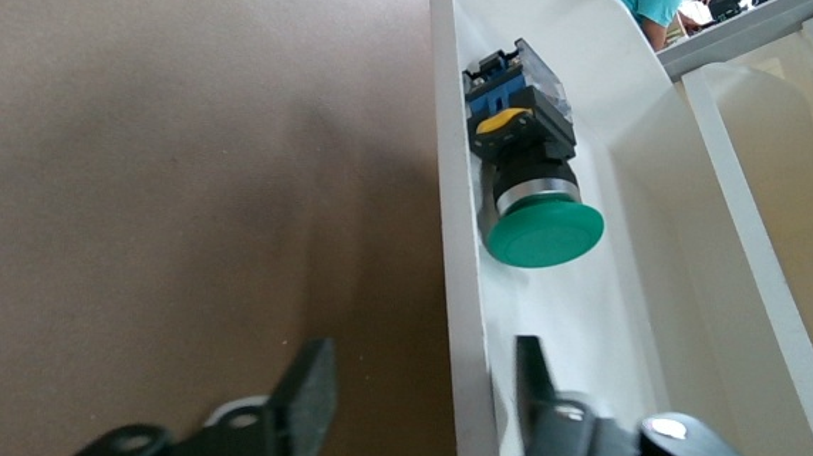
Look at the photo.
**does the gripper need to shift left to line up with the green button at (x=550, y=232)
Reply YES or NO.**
NO

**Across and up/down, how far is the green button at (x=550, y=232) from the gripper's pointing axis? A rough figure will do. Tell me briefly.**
Move the gripper 0.04 m right and 0.04 m up.

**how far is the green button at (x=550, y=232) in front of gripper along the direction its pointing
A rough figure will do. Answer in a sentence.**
The green button at (x=550, y=232) lies ahead of the gripper tips, along the gripper axis, by 0.02 m.

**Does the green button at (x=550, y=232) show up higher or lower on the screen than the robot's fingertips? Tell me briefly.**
In the photo, the green button at (x=550, y=232) appears higher than the robot's fingertips.

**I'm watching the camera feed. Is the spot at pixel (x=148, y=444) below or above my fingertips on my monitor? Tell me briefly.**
The spot at pixel (x=148, y=444) appears below the fingertips in the image.

